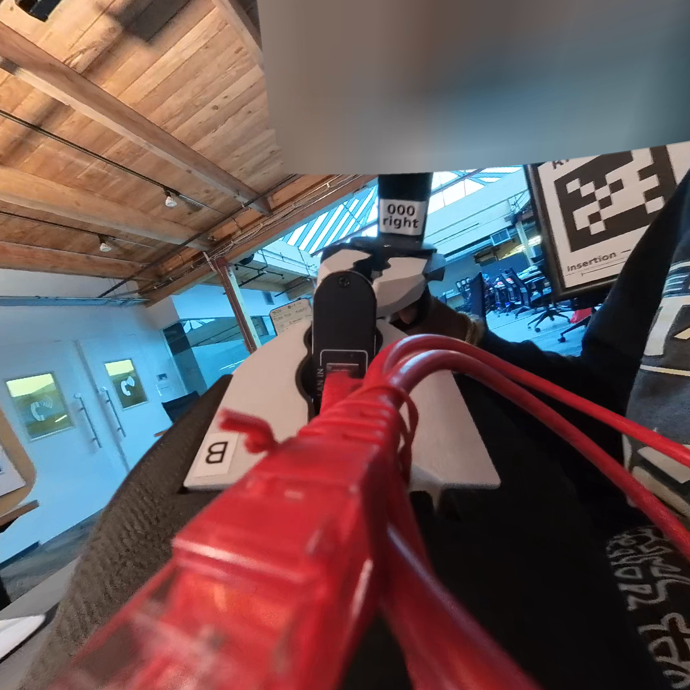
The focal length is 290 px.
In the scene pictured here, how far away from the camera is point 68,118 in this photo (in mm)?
2408

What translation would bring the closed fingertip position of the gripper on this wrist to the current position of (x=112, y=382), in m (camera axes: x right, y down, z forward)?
(-3.658, 0.606, 4.408)

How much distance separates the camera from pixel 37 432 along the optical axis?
360.9 cm

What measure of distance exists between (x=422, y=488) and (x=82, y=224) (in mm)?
5053

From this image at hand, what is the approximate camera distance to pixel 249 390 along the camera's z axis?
87 mm

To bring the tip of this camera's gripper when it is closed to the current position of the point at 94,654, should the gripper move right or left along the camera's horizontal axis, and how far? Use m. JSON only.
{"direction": "left", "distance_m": 0.030}

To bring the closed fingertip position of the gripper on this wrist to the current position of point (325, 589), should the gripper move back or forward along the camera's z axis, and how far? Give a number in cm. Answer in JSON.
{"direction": "back", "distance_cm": 11.0}

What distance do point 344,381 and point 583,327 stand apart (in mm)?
4146

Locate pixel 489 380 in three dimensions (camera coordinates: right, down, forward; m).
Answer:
(0.044, 0.011, 0.088)

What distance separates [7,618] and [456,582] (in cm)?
70.4

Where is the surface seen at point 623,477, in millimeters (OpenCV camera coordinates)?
(93, 44, 96)

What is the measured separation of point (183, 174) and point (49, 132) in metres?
1.172

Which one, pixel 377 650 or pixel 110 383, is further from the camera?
pixel 110 383

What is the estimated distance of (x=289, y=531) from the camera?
32 millimetres

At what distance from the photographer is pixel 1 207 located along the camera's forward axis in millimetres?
2969

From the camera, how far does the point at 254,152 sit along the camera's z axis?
3.525 meters

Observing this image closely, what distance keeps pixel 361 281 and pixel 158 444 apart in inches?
2.90

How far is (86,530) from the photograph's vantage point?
3.233 meters

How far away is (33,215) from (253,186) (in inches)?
98.15

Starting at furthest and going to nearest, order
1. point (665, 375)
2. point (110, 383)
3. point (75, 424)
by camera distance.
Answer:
1. point (110, 383)
2. point (75, 424)
3. point (665, 375)

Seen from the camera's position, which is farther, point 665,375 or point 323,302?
point 665,375

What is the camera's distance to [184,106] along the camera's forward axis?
2676mm

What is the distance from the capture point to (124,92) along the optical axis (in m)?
2.379

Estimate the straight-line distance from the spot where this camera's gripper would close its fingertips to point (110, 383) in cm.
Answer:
572.9

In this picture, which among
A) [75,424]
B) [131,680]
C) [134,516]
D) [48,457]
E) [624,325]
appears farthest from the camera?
[75,424]

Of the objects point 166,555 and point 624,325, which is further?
point 624,325

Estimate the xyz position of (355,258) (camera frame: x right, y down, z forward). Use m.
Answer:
(0.008, -0.062, 0.206)
